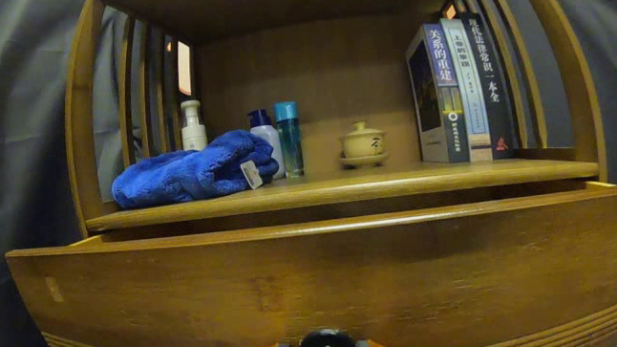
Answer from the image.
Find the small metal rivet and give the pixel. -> No small metal rivet in view
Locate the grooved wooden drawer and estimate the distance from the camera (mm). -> (354, 287), 135 mm
